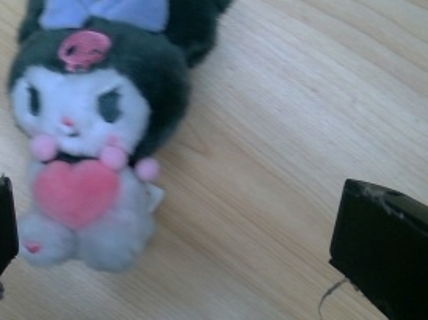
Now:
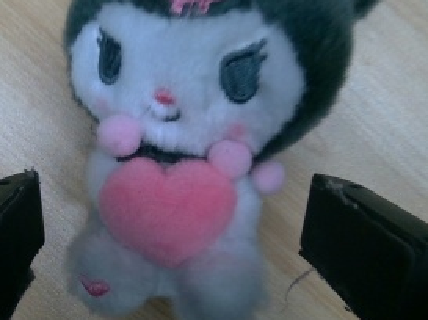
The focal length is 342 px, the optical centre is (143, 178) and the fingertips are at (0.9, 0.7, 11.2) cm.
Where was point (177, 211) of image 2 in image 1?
[77, 191]
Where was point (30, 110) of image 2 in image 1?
out of view
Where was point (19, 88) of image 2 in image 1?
out of view
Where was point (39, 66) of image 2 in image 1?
out of view
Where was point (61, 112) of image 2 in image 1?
[16, 136]
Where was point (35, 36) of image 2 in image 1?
out of view
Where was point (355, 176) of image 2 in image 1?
[231, 169]
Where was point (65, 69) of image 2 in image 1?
[9, 108]
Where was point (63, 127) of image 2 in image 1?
[18, 147]
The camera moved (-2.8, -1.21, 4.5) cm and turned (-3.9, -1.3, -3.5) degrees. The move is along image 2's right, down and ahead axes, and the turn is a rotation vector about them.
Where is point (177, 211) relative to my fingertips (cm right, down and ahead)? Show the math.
Same point in image 1: (77, 191)
Lens distortion: small
Without the rotation = (77, 191) rotated by (3.9, 1.3, 3.5) degrees = (85, 164)
Parallax in x = 85 - 177 = -92 px
Pixels from centre = 85 - 143 = -58 px
Depth = (focal length * move right - pixels from centre * move ahead) / parallax = (342 * (-2.8) - (-58) * 4.5) / (-92) = (-957.6 - (-261)) / (-92) = -696.6 / (-92) = 7.6 cm
Right of the camera = (x - centre x) * depth / focal length = (177 - 143) * 7.6 / 342 = 0.8 cm
Down from the camera = (y - centre y) * depth / focal length = (211 - 178) * 7.6 / 342 = 0.7 cm
Offset = (right, down, depth) - fingertips = (0.8, 0.7, 7.6) - (0.9, 0.7, 11.2) = (-0.1, 0.0, -3.6) cm
Between the fingers? maybe
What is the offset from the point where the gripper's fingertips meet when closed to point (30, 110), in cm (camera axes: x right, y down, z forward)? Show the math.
Same point in image 1: out of view, so can't triangulate
Estimated depth ≈ 12.4 cm
Right of the camera = (x - centre x) * depth / focal length = (30 - 143) * 12.4 / 342 = -4.1 cm
Down from the camera = (y - centre y) * depth / focal length = (110 - 178) * 12.4 / 342 = -2.5 cm
Offset = (right, down, depth) - fingertips = (-4.1, -2.5, 12.4) - (0.9, 0.7, 11.2) = (-5.0, -3.2, 1.2) cm
Between the fingers? no
